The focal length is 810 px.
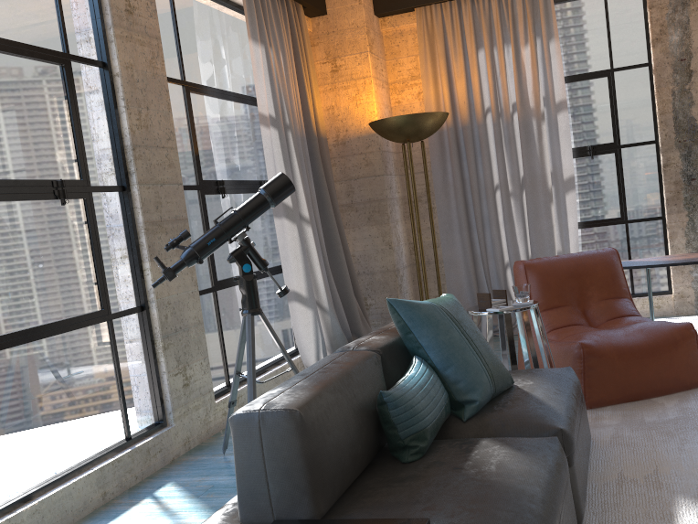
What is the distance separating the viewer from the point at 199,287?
4858 millimetres

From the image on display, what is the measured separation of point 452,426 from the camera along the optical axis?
2840 millimetres

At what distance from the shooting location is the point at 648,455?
3295 millimetres

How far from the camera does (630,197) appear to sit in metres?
6.70

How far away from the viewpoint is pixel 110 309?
4.00 metres

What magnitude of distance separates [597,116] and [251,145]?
2.93 metres

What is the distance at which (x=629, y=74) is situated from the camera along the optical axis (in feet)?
21.7

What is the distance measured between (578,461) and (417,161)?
4.60 m

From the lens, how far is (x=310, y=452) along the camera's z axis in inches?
82.9

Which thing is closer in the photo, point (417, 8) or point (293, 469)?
point (293, 469)

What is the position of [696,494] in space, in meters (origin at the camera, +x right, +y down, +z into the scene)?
(1.24, 0.83, 2.81)

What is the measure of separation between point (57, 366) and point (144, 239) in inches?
35.4

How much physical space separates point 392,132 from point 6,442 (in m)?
3.66

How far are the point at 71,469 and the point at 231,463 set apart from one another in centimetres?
79

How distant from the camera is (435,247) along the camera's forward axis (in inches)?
247

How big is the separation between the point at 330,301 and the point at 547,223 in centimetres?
199

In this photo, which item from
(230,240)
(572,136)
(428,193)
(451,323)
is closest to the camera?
(451,323)

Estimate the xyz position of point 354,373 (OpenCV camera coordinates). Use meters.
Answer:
(0.02, 0.35, 2.53)

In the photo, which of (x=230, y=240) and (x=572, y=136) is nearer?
(x=230, y=240)

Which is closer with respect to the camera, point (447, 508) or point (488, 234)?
point (447, 508)

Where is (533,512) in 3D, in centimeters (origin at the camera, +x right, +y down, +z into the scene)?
(47, 64, 202)

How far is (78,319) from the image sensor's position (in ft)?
12.3

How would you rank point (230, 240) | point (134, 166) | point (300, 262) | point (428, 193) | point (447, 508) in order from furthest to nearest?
point (428, 193) → point (300, 262) → point (134, 166) → point (230, 240) → point (447, 508)
